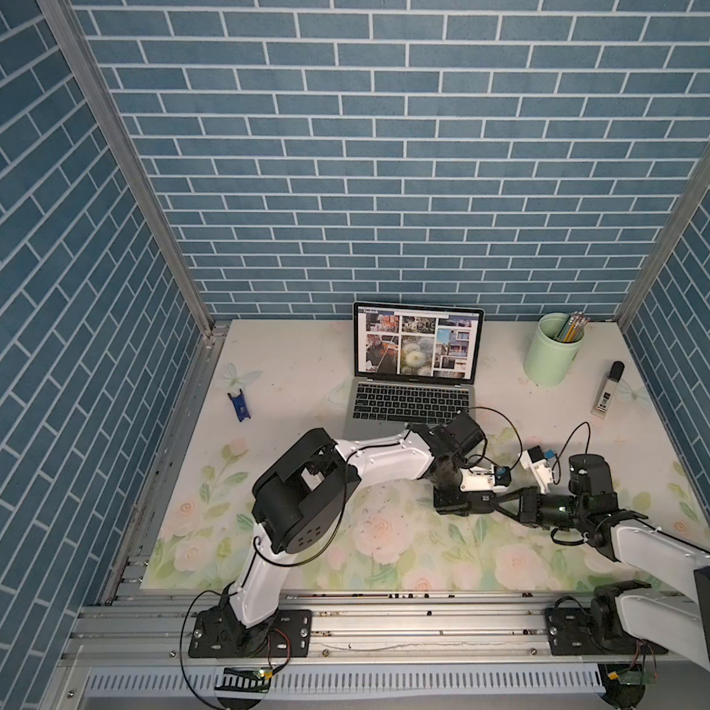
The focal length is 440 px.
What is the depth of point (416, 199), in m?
0.978
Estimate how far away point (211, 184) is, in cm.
94.6
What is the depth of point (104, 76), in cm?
79.0
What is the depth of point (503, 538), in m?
0.862
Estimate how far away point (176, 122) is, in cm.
85.4
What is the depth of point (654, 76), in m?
0.797
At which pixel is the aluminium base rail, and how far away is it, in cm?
(376, 626), 76.8 cm
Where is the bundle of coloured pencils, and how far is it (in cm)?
(572, 329), 100.5 cm
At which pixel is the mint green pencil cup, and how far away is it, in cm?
(549, 361), 105.5 cm
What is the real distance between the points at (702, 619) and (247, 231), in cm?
106.7
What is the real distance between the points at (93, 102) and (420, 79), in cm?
60.0
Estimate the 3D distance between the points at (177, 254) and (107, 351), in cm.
33.5
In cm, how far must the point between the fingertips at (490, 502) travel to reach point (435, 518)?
11.8
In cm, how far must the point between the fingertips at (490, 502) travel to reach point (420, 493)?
15.2
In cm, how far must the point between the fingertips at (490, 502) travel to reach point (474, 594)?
17.2
